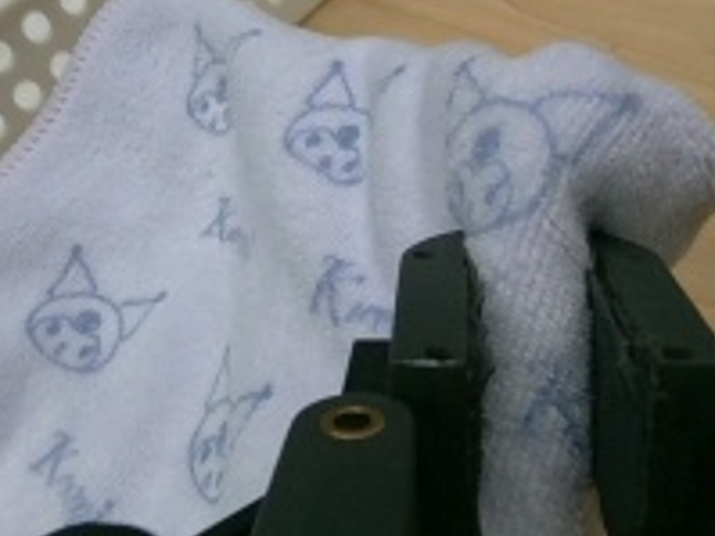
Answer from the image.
Prompt: the surface at (702, 401) vs the surface at (55, 73), which is further away
Reply in plain English.
Response: It's the surface at (55, 73).

Prompt: Give me the direct distance from the surface at (70, 203) to the surface at (55, 73). A rough figure will do. Reply in plain English.
Response: Straight line: 10 centimeters.

Prompt: The surface at (163, 34) to the surface at (95, 80), how far? A rough figure will do. Reply in plain English.
Response: Roughly 2 centimeters in a straight line.

Prompt: Next, the distance between the surface at (522, 300) and the surface at (702, 401). A rough figure will do. Reply in plain English.
Response: Somewhere around 2 centimeters.

Prompt: Of the two, the surface at (70, 203) and the surface at (522, 300), which one is farther back? Reply in plain English.
Response: The surface at (70, 203) is further away.

Prompt: Find the depth of the surface at (558, 210). A rough figure will do. Reply in plain English.
Response: About 9 centimeters from the camera.

